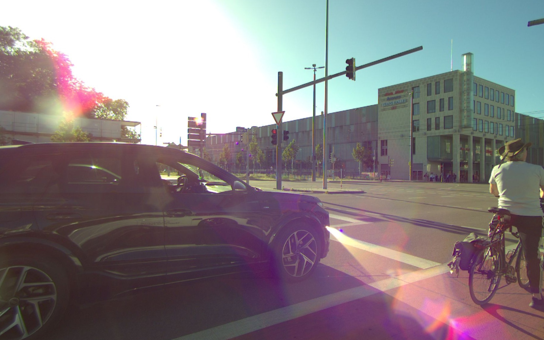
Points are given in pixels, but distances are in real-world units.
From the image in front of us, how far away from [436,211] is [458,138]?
68.4m

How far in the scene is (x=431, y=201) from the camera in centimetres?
1332

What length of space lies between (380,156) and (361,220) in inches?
2734

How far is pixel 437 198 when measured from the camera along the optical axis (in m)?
14.8

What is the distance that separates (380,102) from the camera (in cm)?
7380

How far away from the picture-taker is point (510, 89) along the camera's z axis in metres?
75.1

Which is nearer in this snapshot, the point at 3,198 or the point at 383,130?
the point at 3,198

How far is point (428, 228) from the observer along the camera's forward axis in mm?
7439

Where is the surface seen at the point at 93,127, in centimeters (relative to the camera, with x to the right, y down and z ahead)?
(-2557, -587, 4335)

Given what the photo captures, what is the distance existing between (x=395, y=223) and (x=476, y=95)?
236 ft

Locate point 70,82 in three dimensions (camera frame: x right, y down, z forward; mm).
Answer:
(-32079, -13354, 48095)

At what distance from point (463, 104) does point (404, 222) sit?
63.4 meters

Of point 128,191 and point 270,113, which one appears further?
point 270,113

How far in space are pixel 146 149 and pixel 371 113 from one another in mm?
78044

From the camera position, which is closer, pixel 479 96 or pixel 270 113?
pixel 270 113

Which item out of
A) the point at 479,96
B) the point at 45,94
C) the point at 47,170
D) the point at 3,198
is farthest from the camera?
the point at 479,96

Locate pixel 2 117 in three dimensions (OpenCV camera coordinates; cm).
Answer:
(-3384, -625, 3771)

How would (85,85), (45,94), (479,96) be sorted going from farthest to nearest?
(479,96) → (85,85) → (45,94)

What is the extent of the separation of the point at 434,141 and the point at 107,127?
2381 inches

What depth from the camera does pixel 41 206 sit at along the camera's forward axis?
2512mm

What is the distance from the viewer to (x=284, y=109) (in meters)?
16.1

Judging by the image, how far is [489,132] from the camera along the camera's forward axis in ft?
226

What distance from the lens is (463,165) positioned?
243 ft
